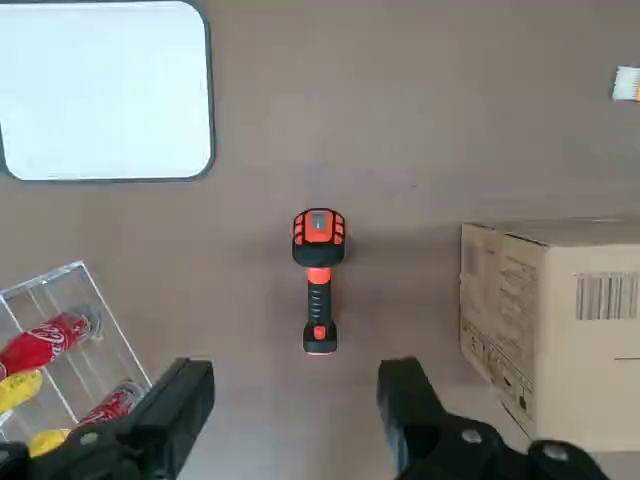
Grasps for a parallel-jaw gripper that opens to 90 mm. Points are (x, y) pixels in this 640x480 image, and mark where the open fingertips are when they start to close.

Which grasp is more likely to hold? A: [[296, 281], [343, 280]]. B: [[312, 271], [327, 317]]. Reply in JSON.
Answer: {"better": "A", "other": "too_narrow"}

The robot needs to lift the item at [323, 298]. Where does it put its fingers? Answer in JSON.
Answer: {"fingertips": [[301, 281], [338, 282]]}

